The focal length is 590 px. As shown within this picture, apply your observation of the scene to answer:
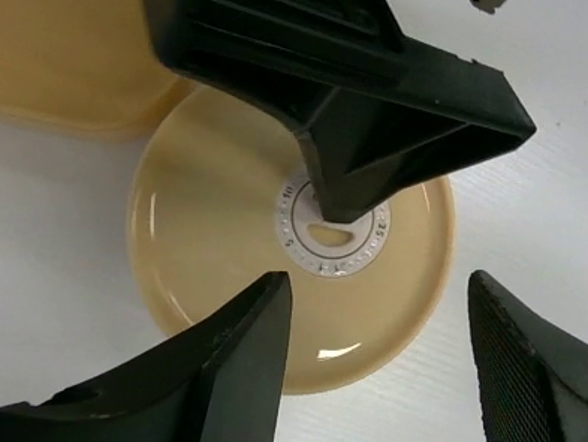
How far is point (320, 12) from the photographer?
11.0cm

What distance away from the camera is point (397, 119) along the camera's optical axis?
155mm

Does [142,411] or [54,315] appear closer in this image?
[142,411]

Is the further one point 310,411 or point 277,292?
point 310,411

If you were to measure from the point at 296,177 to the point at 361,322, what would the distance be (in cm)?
5.7

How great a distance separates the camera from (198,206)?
20.2 cm

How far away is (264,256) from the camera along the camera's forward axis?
0.678ft

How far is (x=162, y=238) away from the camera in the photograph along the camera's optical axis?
20.0 centimetres

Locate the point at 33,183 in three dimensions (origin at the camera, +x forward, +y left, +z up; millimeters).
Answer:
(264, 110, 16)

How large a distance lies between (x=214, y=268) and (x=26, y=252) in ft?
0.345

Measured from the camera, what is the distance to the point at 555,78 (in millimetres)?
297

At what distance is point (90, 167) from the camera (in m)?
0.267

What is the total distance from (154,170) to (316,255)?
0.203 ft

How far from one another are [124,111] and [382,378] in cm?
16.5

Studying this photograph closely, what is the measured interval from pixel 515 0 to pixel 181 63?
0.827ft

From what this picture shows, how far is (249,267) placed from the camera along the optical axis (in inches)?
8.08

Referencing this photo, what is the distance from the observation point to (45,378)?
262mm

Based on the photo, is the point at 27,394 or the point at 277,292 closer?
the point at 277,292

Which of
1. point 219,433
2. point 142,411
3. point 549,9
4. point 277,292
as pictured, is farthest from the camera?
point 549,9

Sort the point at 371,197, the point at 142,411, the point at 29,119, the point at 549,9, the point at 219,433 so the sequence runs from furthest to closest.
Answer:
the point at 549,9 → the point at 29,119 → the point at 371,197 → the point at 219,433 → the point at 142,411

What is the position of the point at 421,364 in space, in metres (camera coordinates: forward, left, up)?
(0.281, -0.062, -0.070)

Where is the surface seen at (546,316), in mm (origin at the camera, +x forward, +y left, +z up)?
(291, -132, -50)

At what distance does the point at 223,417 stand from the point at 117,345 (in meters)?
0.186
